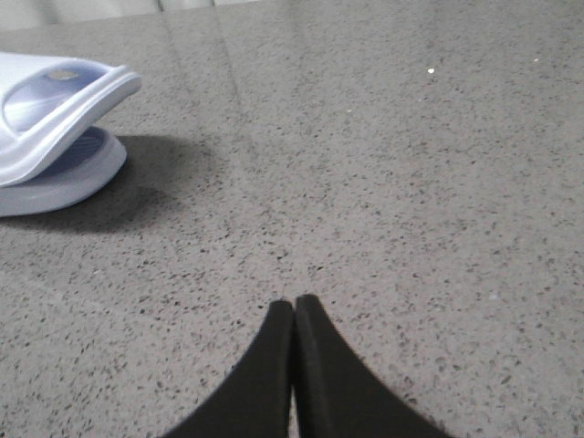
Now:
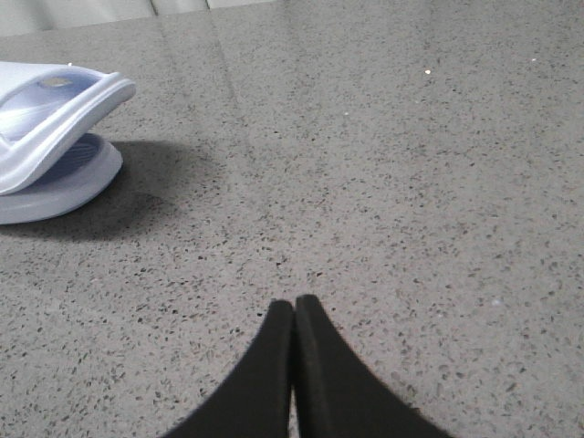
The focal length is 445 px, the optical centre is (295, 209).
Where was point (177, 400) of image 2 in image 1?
[178, 389]
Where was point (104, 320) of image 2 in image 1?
[107, 311]
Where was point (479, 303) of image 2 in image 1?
[477, 297]
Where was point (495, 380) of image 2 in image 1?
[491, 372]
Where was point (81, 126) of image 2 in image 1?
[87, 118]
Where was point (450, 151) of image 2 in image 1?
[451, 149]
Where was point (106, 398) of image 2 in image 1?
[108, 387]
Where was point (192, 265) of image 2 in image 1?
[195, 258]
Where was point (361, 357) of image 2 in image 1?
[360, 350]
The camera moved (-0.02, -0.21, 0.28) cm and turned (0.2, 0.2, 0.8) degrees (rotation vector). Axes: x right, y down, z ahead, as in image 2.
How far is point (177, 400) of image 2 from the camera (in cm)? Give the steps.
Same point in image 1: (178, 389)
Lens distortion: small
Without the rotation = (178, 389) rotated by (-0.2, -0.2, -0.8) degrees = (179, 393)
Parallax in y = 393 - 400 = -7 px, too small to triangulate
Depth by eye ≈ 18.4 cm
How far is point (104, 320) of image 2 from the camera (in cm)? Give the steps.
Same point in image 1: (107, 311)
Lens distortion: small
Without the rotation = (107, 311) rotated by (-0.2, -0.2, -0.8) degrees = (106, 315)
Parallax in y = 315 - 320 = -5 px, too small to triangulate
Depth by eye ≈ 22.2 cm
